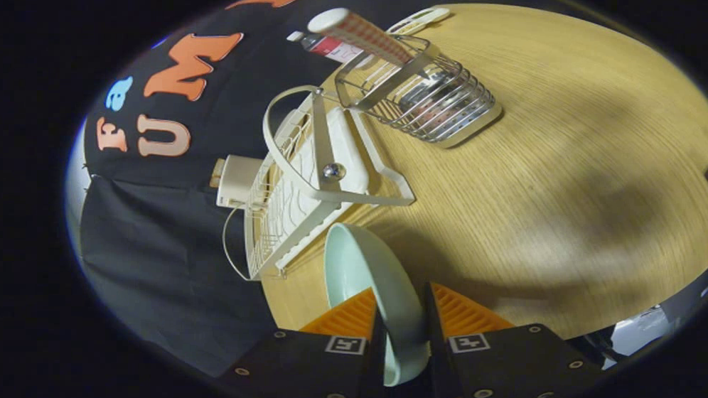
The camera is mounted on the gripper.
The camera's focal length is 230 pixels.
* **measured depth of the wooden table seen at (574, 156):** 9.8 cm
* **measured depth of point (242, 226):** 113.4 cm
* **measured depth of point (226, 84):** 58.9 cm
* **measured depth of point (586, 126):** 8.9 cm
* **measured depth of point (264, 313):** 97.7 cm
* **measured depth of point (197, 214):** 101.5 cm
